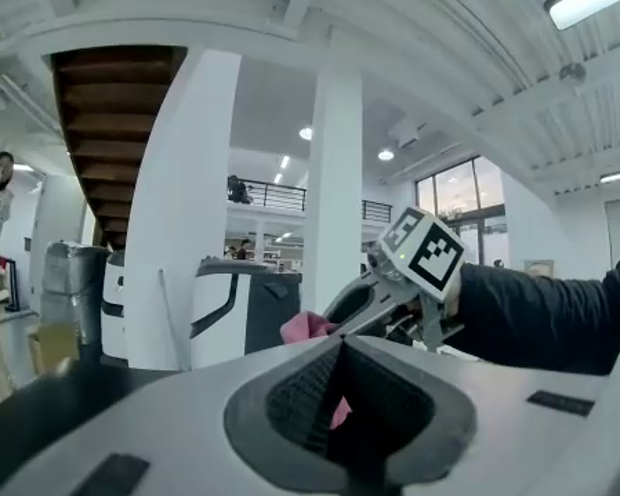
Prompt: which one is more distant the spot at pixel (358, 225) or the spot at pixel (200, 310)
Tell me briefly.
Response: The more distant is the spot at pixel (200, 310).

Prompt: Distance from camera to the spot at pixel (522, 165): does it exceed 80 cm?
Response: Yes.

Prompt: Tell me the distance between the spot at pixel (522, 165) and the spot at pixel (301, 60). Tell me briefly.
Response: I'd say 326.9 cm.

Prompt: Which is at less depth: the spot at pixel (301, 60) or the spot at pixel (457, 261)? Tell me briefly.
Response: The spot at pixel (457, 261) is closest.

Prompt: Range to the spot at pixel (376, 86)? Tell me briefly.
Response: Depth: 122.8 cm.

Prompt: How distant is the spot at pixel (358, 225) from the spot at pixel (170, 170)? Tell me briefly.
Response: They're about 113.7 cm apart.

